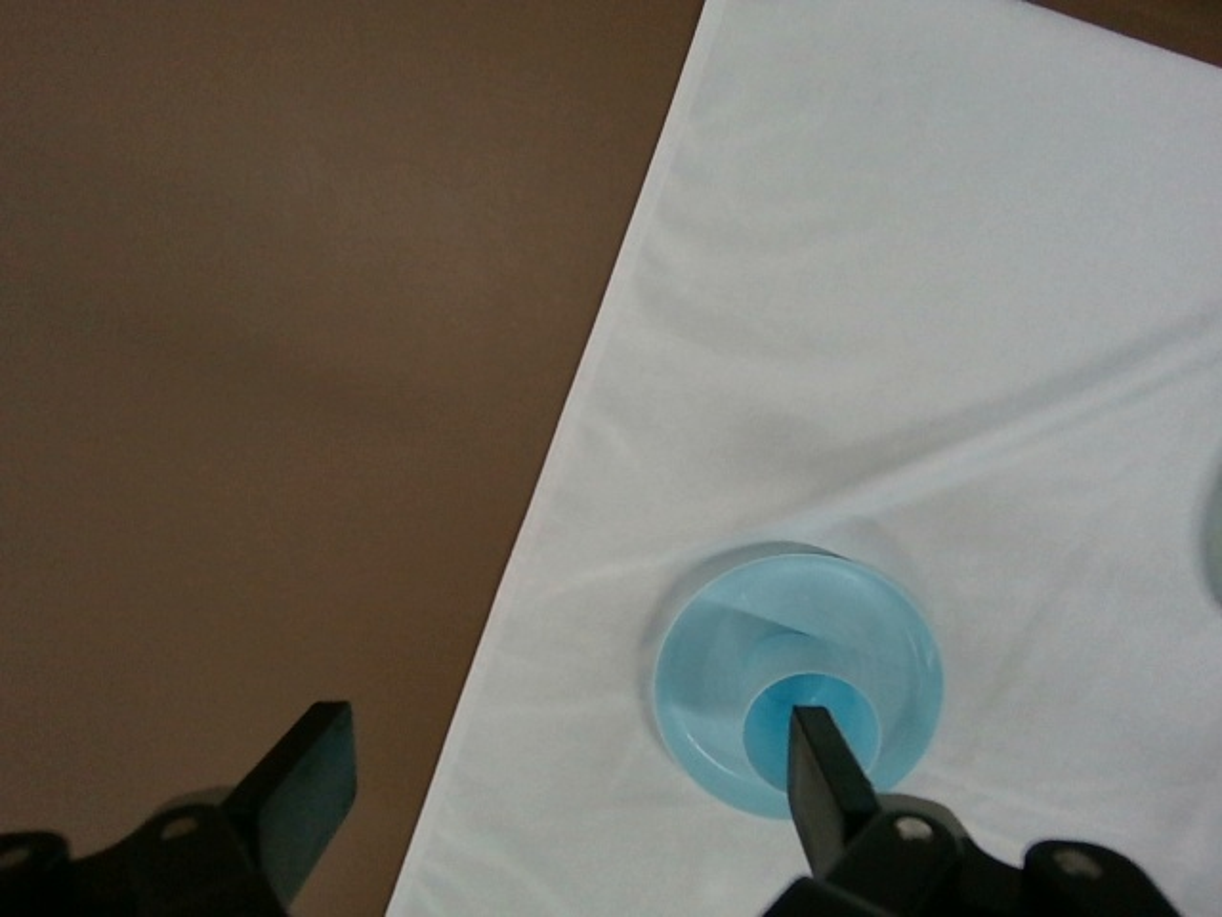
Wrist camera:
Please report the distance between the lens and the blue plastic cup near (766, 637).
48.3 centimeters
